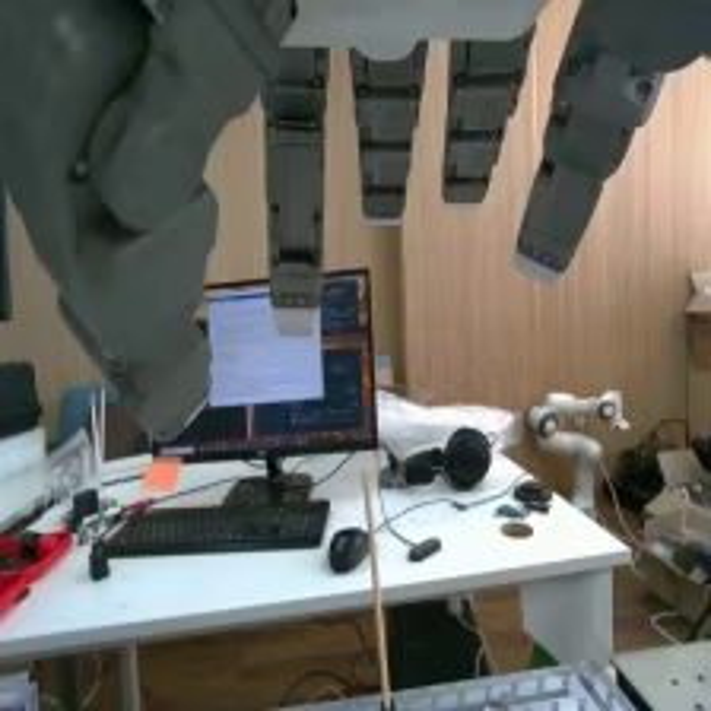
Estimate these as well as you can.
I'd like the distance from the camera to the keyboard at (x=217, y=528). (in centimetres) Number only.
86.3
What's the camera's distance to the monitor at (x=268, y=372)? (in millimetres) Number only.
1025
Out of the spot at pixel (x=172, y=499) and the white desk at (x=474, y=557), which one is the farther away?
spot at pixel (x=172, y=499)
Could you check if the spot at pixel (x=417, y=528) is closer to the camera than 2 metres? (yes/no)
yes
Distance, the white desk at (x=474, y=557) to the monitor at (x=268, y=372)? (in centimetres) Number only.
55.1
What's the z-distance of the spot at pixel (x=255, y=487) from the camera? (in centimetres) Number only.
105.8
